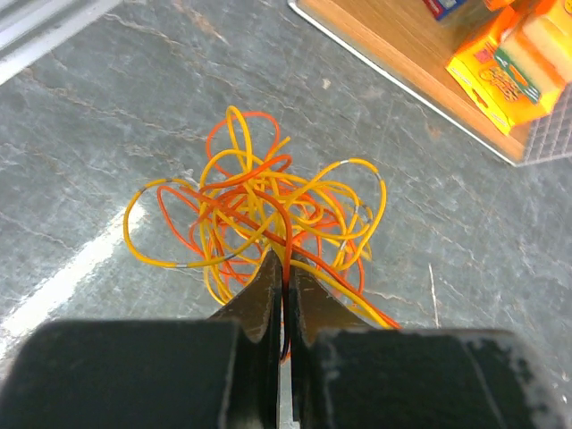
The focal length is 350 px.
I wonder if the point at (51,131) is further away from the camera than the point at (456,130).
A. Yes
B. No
B. No
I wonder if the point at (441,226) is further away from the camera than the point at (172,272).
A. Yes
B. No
A. Yes
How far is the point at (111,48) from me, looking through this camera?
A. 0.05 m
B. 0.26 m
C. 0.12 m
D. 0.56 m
B. 0.26 m
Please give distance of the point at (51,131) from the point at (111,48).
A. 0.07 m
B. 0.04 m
A. 0.07 m
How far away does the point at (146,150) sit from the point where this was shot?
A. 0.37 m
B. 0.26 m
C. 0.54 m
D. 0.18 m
B. 0.26 m
